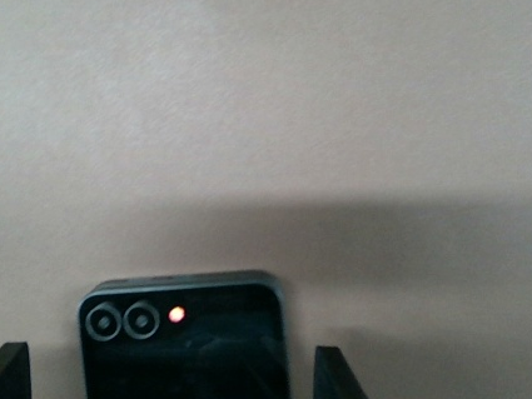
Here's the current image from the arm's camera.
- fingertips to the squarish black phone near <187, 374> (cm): 1
